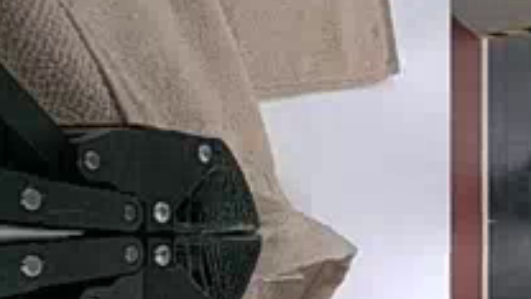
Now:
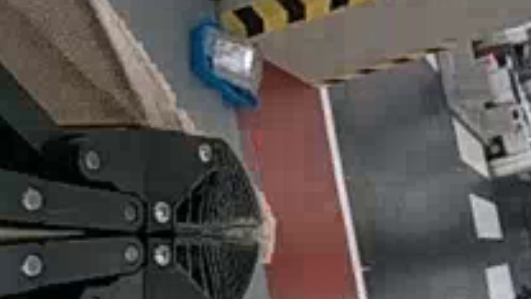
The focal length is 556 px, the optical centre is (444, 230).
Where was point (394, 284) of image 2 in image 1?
[509, 240]
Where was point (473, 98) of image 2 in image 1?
out of view
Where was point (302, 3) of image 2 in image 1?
out of view
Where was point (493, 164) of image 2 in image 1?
out of view
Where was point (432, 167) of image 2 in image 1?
out of view
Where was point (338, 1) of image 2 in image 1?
out of view
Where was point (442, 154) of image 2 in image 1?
out of view
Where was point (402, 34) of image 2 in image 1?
out of view
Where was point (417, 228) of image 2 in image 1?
out of view
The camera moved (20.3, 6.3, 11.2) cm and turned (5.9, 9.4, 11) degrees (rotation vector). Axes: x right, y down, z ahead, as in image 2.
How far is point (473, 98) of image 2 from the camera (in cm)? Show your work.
Same point in image 1: out of view, so can't triangulate
Depth by eye ≈ 688.0 cm
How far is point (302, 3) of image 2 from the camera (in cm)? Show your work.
Same point in image 1: out of view, so can't triangulate
Depth by eye ≈ 212.0 cm
